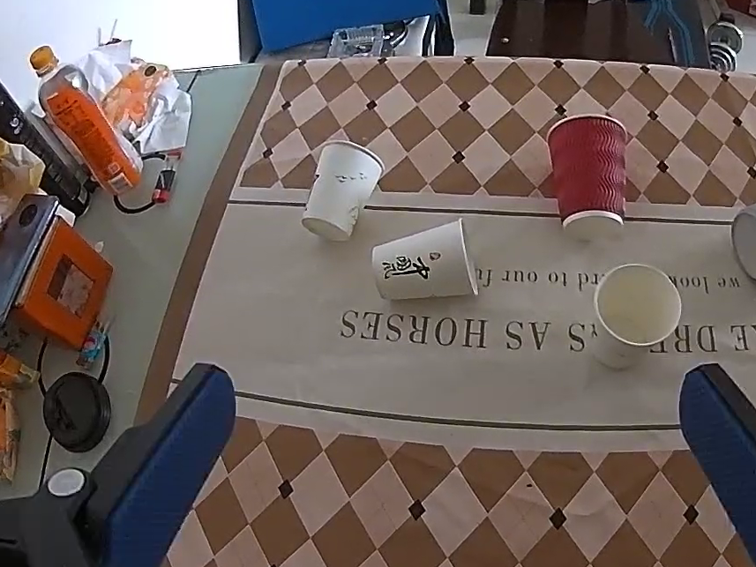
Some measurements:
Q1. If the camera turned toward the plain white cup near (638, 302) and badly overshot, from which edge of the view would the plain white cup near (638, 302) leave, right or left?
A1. left

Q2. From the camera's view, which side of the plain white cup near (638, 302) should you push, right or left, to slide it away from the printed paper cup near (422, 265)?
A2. left

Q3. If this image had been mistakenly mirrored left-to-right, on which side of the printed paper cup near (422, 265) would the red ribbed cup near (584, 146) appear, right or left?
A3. left

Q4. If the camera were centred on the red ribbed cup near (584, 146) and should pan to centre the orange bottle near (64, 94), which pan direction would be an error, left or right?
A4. right

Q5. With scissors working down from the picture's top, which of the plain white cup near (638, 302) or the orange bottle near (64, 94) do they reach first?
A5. the orange bottle

